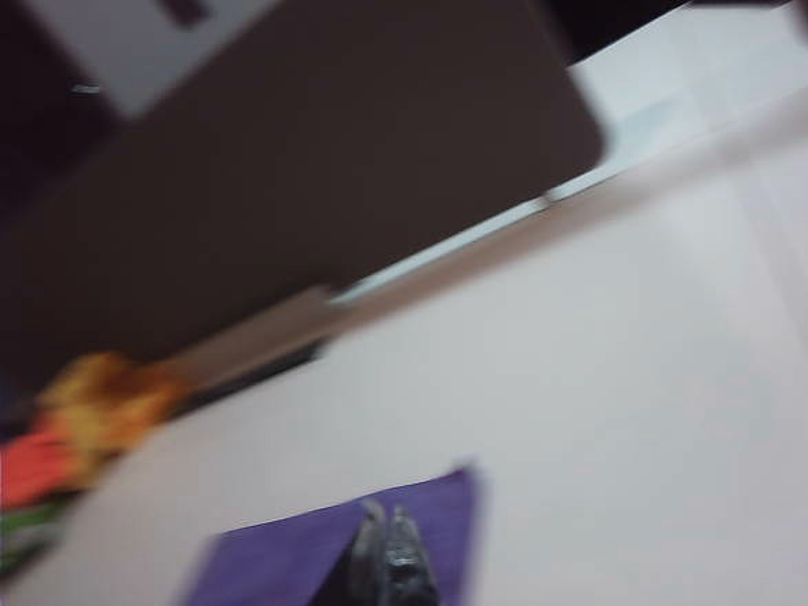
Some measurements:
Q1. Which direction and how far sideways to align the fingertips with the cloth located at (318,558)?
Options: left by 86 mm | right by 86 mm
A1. left by 86 mm

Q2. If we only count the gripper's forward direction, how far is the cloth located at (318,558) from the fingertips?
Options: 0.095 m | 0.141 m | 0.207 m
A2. 0.207 m

